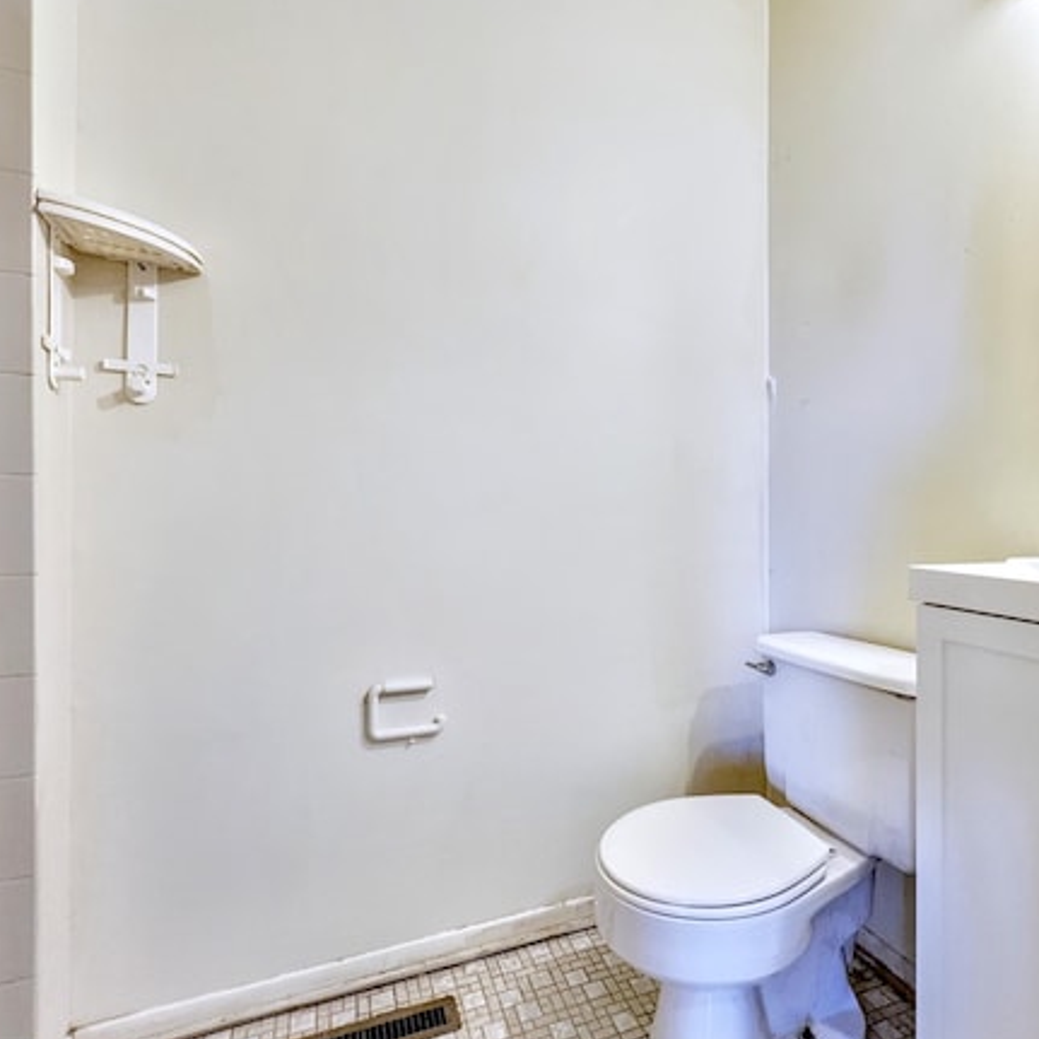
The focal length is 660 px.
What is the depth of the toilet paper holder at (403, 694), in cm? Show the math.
Edges: (362, 717), (445, 717)
Actual span ≈ 18.2 cm
Span in pixels = 445 − 362 = 83 px
Distance from the camera = focal length × actual span / span in pixels = 660 × 18.2 / 83 = 144.7 cm
